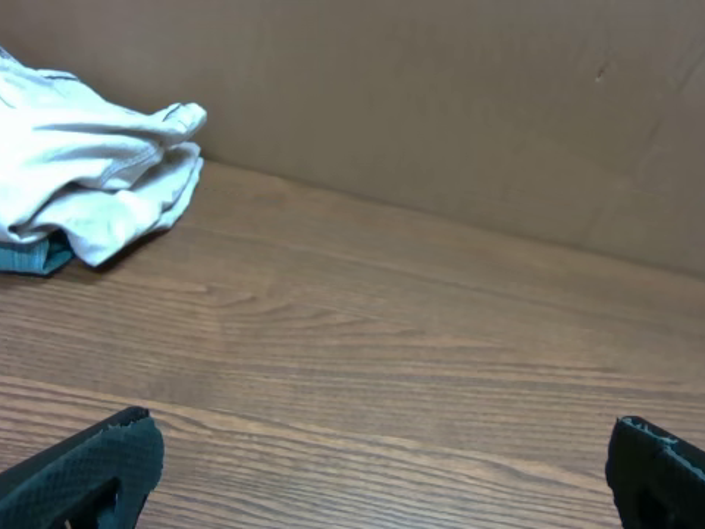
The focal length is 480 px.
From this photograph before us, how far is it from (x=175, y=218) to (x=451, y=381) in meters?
0.292

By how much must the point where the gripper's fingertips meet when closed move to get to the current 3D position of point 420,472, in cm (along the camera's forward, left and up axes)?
(19.2, -3.6, -9.3)

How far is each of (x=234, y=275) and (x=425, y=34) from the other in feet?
1.051

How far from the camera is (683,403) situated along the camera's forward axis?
1.320 ft

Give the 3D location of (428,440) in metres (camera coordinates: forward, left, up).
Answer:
(0.309, -0.050, -0.115)

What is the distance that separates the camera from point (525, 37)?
494mm

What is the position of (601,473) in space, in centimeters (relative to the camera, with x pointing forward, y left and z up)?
(31.5, -17.1, -14.4)

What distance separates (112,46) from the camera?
0.533 m

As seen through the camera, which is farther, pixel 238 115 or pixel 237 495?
pixel 238 115

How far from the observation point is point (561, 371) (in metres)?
0.403

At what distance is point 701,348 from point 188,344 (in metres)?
0.517

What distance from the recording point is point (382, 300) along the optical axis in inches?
17.04

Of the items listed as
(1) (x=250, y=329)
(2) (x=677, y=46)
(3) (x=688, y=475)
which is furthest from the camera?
(2) (x=677, y=46)

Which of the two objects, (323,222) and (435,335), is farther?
(323,222)

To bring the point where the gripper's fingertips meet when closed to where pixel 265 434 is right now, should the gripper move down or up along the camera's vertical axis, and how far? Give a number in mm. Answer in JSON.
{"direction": "down", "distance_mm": 67}

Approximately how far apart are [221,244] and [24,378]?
0.198 metres

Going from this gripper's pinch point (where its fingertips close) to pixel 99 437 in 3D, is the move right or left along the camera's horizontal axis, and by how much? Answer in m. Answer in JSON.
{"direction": "left", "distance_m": 0.047}

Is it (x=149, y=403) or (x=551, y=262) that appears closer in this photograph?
(x=149, y=403)

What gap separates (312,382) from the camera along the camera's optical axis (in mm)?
330

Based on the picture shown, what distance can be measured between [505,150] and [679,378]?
0.310 meters

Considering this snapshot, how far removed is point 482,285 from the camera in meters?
0.499

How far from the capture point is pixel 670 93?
0.516 m

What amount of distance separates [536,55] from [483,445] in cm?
41.2

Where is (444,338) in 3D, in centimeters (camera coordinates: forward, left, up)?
(40.6, -7.9, -6.4)

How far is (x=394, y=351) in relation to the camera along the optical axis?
0.377 metres

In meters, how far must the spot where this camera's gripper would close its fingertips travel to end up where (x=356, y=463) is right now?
0.206

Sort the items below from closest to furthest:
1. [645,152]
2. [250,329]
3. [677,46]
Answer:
[250,329]
[677,46]
[645,152]
